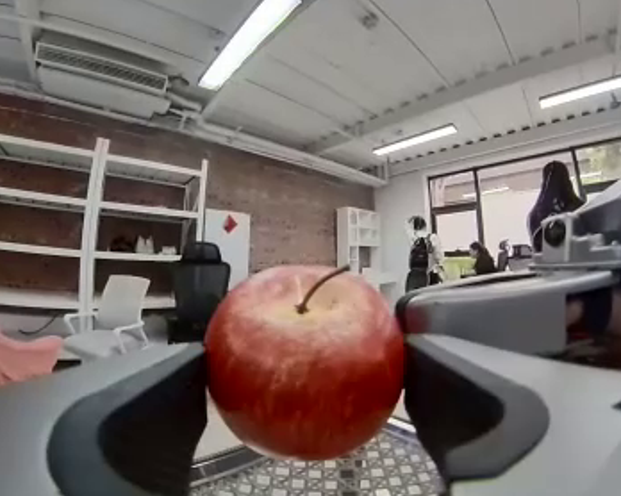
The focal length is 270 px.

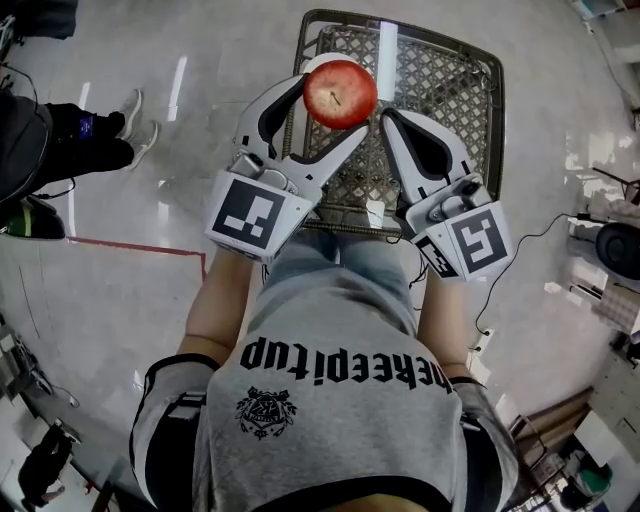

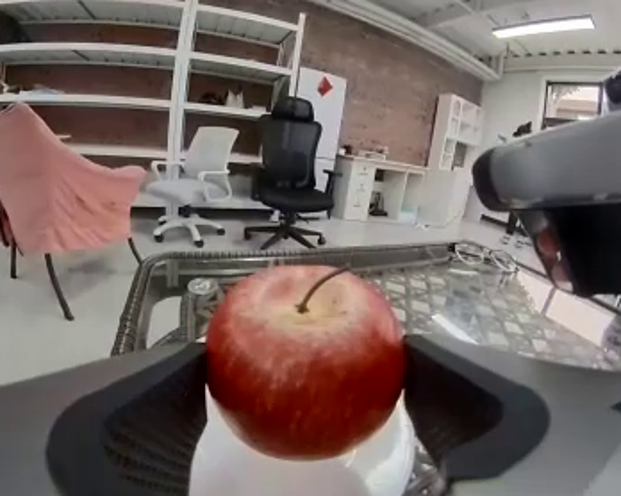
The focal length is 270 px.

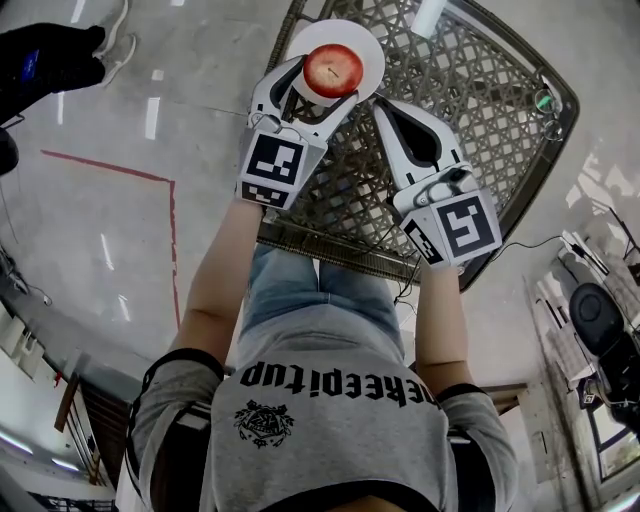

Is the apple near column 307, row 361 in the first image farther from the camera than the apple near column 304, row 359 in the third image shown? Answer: yes
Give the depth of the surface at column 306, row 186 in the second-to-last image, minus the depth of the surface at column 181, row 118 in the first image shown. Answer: -1.4 ft
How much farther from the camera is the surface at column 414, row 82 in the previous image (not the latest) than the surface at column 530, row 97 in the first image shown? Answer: 2.5 ft
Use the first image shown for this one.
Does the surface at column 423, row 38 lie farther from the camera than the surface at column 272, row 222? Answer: no
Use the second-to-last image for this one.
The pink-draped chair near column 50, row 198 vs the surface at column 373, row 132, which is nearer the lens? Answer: the pink-draped chair near column 50, row 198
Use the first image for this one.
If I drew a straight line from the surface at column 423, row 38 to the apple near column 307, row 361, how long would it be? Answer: approx. 8.1 ft
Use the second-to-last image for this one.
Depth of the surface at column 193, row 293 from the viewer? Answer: approx. 0.8 ft
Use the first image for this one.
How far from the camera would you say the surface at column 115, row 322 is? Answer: approx. 5.2 ft
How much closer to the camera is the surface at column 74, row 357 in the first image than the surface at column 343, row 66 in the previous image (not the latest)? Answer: 3.8 ft
